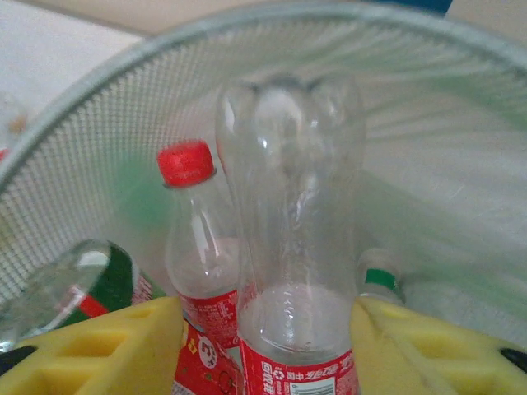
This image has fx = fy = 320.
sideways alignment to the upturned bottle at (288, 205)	10 mm right
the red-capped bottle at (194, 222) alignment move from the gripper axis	41 mm left and 24 mm down
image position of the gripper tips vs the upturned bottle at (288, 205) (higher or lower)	lower
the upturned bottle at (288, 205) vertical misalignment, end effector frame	3 mm up
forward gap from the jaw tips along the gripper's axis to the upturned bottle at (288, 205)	61 mm
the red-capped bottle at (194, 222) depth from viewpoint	185 mm
